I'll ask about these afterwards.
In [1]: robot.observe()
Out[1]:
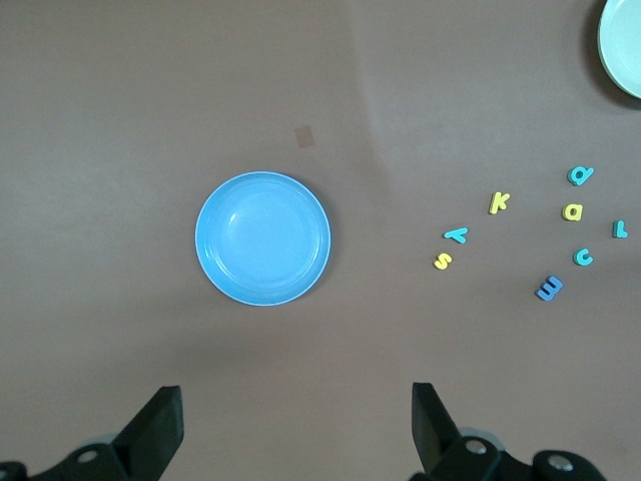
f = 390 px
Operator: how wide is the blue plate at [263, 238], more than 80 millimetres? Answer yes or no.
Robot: Yes
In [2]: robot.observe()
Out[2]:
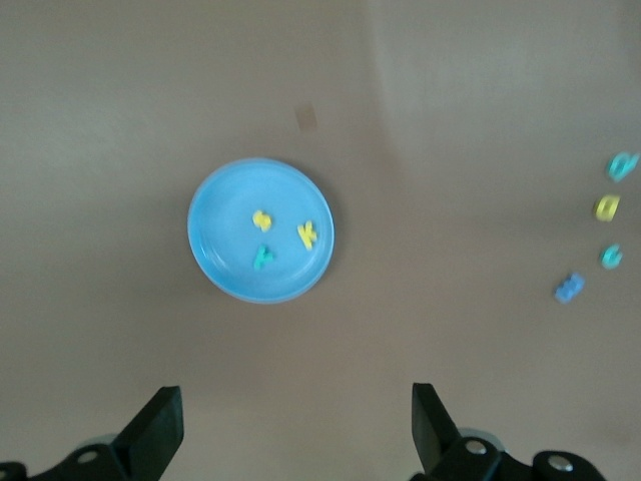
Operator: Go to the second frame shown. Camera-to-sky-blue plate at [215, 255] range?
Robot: Roughly 550 millimetres
